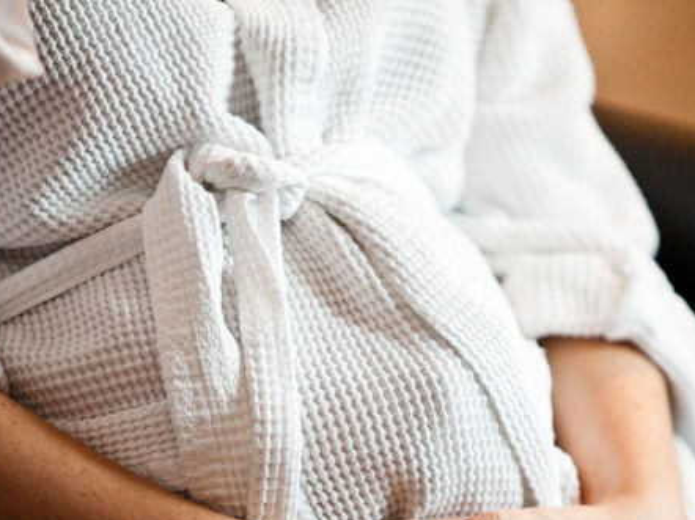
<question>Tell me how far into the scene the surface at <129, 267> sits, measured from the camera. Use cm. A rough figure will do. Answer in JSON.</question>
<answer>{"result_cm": 58}</answer>
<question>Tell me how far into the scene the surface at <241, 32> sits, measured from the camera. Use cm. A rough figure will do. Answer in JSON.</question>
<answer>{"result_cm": 60}</answer>
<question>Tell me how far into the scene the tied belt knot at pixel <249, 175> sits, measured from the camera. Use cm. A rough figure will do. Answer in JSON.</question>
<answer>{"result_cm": 58}</answer>
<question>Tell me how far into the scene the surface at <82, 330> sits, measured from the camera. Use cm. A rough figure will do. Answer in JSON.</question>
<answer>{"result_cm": 58}</answer>
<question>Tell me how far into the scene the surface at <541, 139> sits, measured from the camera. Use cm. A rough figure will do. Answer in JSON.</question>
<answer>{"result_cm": 75}</answer>
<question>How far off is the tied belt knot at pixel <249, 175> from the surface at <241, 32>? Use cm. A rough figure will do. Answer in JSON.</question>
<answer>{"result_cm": 8}</answer>
